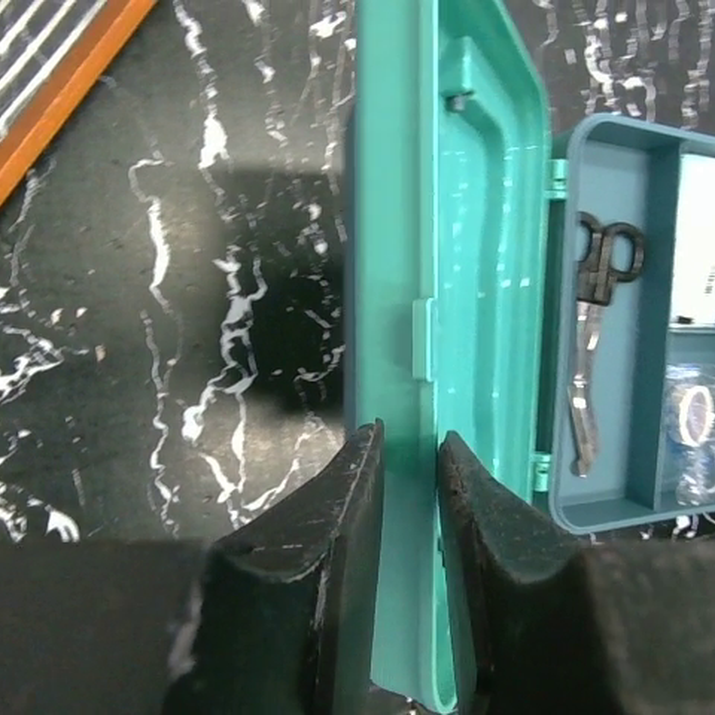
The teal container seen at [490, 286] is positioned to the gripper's right.
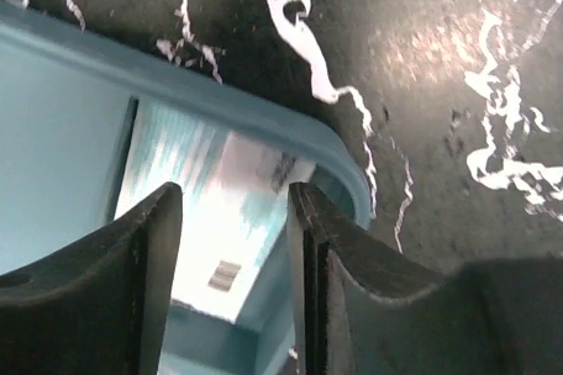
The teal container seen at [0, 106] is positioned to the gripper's left.
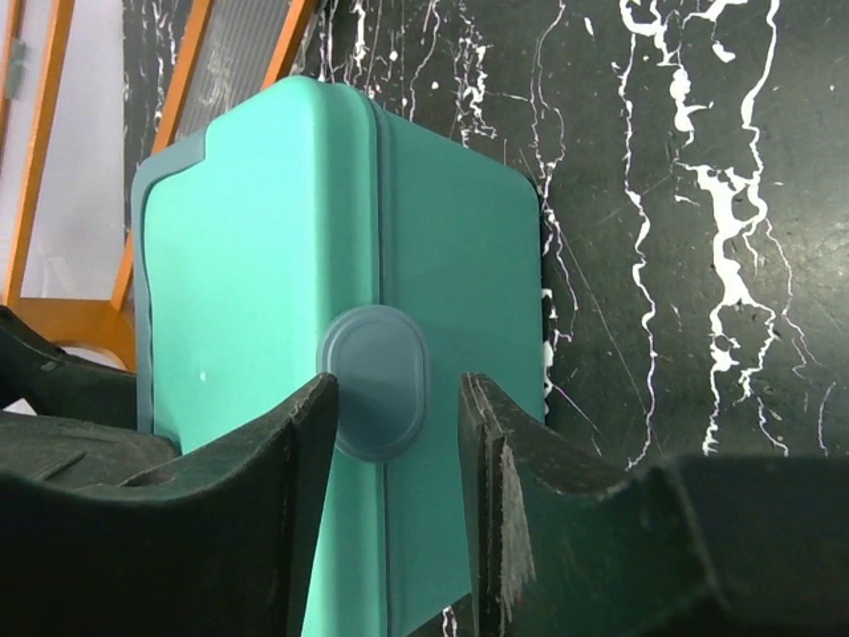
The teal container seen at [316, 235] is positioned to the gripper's left.
